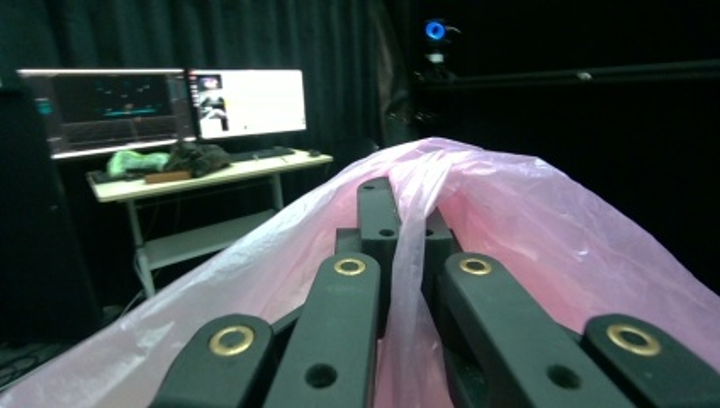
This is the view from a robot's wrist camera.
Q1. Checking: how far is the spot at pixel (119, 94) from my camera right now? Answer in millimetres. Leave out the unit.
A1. 1584

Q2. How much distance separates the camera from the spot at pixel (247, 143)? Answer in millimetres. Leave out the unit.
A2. 2053

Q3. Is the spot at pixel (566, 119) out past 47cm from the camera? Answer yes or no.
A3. yes

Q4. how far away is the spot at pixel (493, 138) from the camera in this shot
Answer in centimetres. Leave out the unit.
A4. 128.8

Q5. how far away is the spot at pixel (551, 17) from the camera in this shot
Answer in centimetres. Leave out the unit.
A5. 103.9

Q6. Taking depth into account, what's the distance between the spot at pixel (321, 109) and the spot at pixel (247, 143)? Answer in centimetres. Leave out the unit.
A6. 51.5

